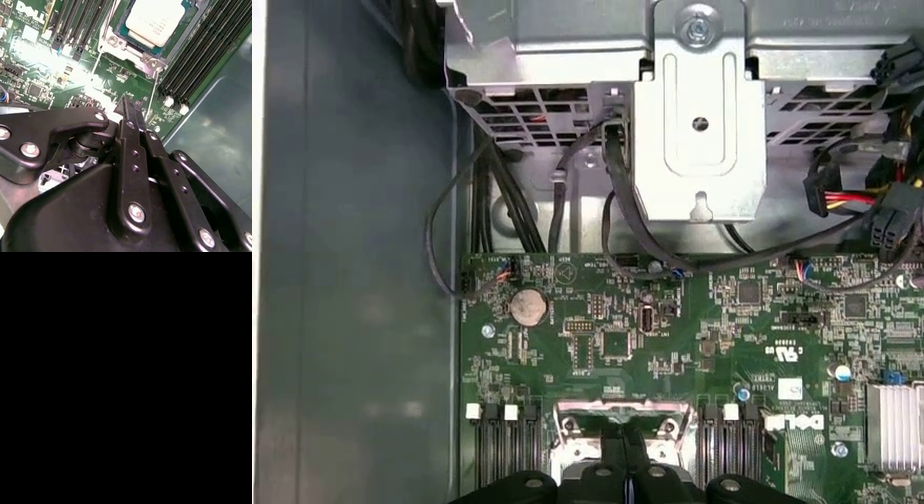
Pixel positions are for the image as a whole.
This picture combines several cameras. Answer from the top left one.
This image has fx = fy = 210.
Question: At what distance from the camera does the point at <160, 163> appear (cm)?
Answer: 10.0

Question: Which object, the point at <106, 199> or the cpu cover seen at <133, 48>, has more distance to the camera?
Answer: cpu cover seen at <133, 48>

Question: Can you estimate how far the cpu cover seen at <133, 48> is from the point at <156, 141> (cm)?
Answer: 11.5

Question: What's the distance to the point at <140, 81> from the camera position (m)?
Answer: 0.225

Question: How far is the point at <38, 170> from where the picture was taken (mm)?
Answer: 67

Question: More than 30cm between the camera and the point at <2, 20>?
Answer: No

